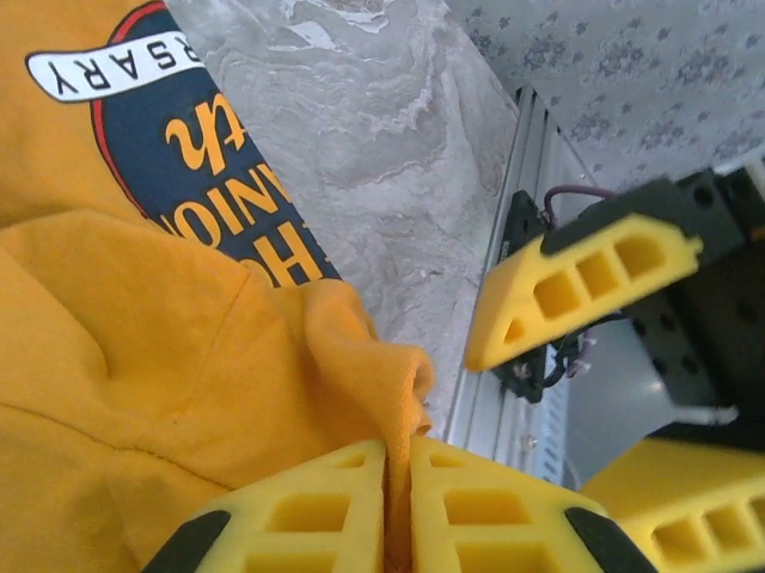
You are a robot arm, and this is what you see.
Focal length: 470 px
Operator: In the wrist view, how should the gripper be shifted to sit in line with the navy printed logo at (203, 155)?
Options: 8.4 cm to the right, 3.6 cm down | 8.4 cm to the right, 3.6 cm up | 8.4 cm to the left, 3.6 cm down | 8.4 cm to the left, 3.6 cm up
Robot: 8.4 cm to the left, 3.6 cm up
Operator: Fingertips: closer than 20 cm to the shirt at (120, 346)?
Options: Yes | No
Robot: Yes
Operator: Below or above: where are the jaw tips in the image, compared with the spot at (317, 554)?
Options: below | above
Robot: above
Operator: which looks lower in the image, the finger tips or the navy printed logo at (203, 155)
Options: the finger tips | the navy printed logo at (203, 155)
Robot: the finger tips
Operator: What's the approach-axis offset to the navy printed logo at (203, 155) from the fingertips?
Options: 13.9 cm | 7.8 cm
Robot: 13.9 cm
